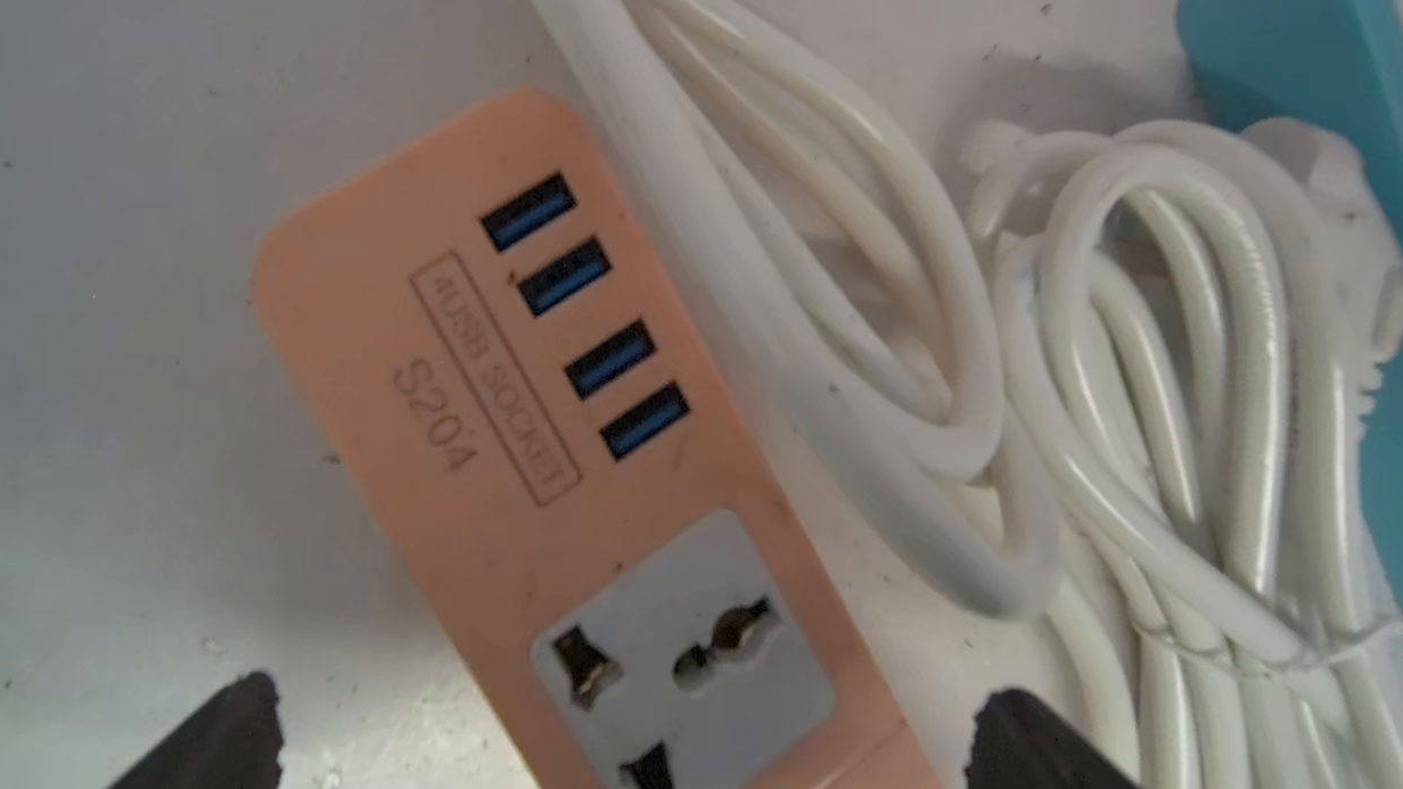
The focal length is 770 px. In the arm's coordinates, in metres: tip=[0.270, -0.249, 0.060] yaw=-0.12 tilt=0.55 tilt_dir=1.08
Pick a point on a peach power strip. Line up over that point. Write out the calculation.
Peach power strip: at (458, 359)
Going straight down, the gripper lands at: (621, 694)
Error right in the image ≈ -0.021 m
Error up in the image ≈ 0.044 m
Image right, in the arm's axes = (cos(yaw), sin(yaw)) = (cos(-0.12), sin(-0.12)) = (0.993, -0.120)
Image up, in the arm's axes = (-sin(yaw), cos(yaw)) = (0.120, 0.993)
Move = error right × image right + error up × image up = -0.021 × (0.993, -0.120) + 0.044 × (0.120, 0.993) = (-0.016, 0.046) m
New position = tip + move = (0.270, -0.249) + (-0.016, 0.046) = (0.254, -0.203) m
Length of the move = √((-0.016)² + 0.046²) = 0.049 m
Lined up already (within 0.02 m)? 0.049 ≥ 0.02, so no
